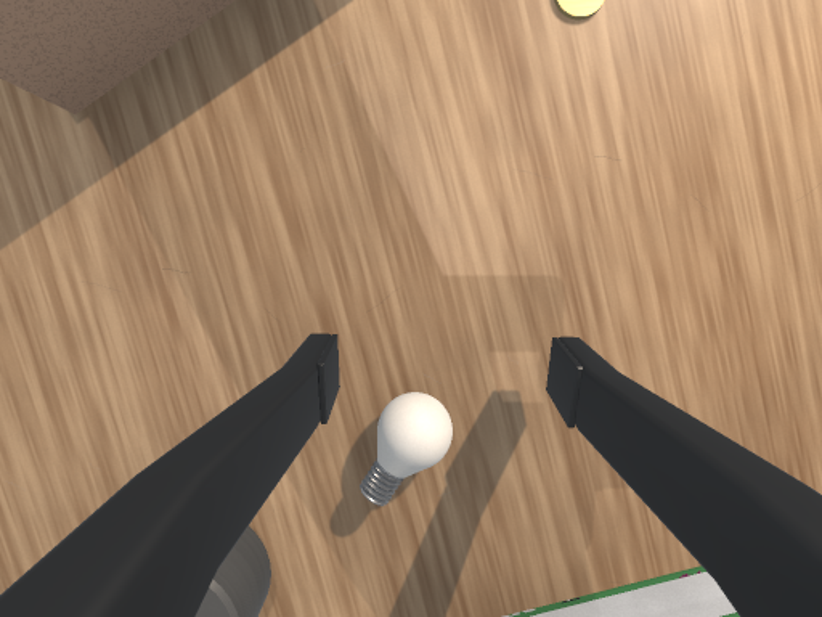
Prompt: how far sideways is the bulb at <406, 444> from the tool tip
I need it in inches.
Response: left: 0.5 inches

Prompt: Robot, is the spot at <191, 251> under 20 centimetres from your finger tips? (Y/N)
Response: Y

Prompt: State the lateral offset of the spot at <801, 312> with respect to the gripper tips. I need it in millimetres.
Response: right: 135 millimetres

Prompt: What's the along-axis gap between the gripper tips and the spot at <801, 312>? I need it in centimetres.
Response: 2.3 centimetres

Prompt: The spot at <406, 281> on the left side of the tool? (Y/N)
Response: Y

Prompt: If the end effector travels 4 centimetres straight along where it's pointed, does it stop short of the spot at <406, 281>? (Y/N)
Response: N

